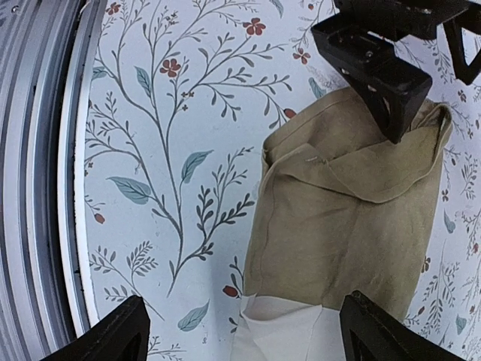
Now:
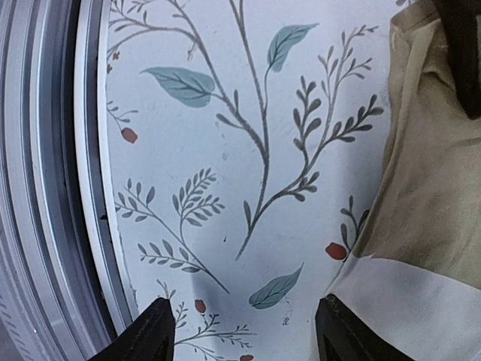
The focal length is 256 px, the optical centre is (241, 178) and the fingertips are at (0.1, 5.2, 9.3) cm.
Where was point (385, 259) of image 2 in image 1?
[266, 296]
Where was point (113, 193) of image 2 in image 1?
[88, 254]
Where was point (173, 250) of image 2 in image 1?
[127, 291]
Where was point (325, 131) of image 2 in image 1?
[216, 218]
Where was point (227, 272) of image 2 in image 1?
[161, 306]
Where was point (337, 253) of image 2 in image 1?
[231, 292]
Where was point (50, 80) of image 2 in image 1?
[41, 172]
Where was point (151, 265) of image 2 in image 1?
[112, 302]
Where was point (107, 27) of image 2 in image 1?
[84, 143]
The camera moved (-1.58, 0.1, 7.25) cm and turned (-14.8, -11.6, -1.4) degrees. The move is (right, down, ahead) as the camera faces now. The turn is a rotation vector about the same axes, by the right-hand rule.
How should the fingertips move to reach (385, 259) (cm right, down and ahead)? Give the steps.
In image 1: (266, 296)
Lens distortion: too large to triangulate
Depth by eye ≈ 10.2 cm
Right of the camera ≈ 6.6 cm
Down from the camera ≈ 3.7 cm
From the fingertips = (right, down, depth) − fingertips = (6.6, 3.7, 10.2) − (0.1, 5.2, 9.3) = (6.5, -1.5, 0.9) cm
Between the fingers? no
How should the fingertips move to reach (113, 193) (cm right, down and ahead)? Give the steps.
In image 1: (88, 254)
Lens distortion: too large to triangulate
Depth by eye ≈ 10.9 cm
Right of the camera ≈ -6.0 cm
Down from the camera ≈ 0.7 cm
From the fingertips = (right, down, depth) − fingertips = (-6.0, 0.7, 10.9) − (0.1, 5.2, 9.3) = (-6.1, -4.5, 1.6) cm
Between the fingers? no
